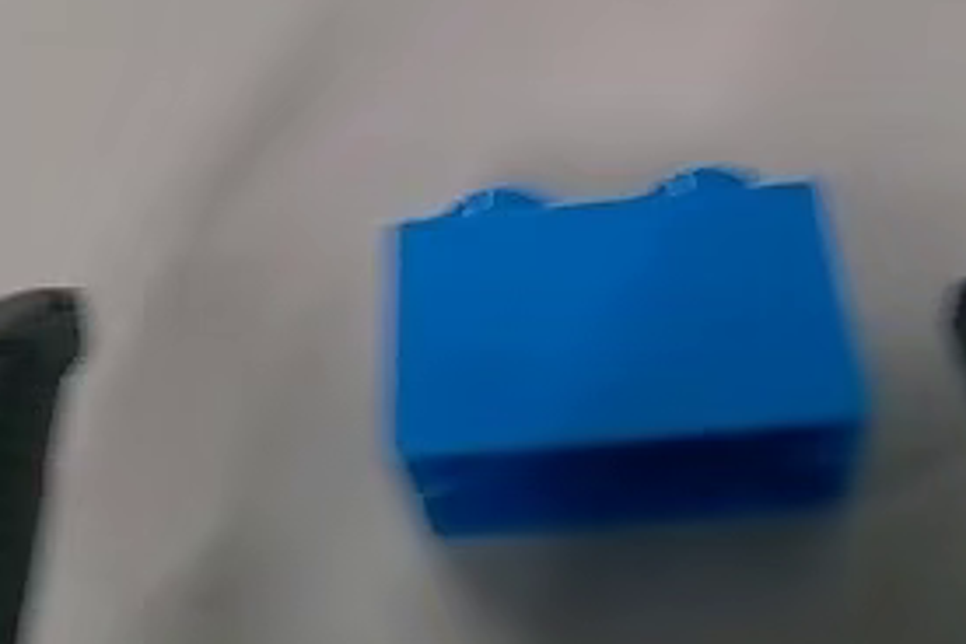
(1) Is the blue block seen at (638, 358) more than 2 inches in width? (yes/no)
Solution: no
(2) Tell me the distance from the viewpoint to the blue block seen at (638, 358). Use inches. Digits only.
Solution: 3.8
